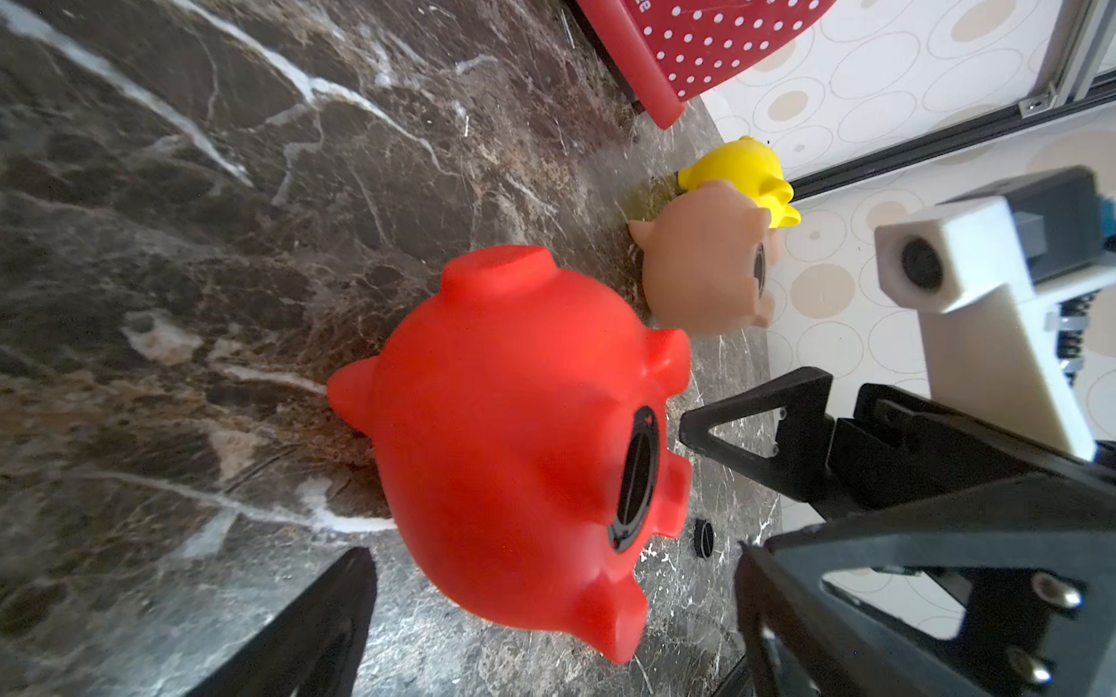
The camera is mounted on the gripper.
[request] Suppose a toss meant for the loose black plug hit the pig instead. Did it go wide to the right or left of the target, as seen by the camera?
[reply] Left
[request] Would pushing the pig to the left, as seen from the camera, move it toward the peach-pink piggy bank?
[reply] No
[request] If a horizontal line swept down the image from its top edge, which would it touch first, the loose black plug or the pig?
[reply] The pig
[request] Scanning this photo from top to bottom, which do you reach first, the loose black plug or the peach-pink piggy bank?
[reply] The peach-pink piggy bank
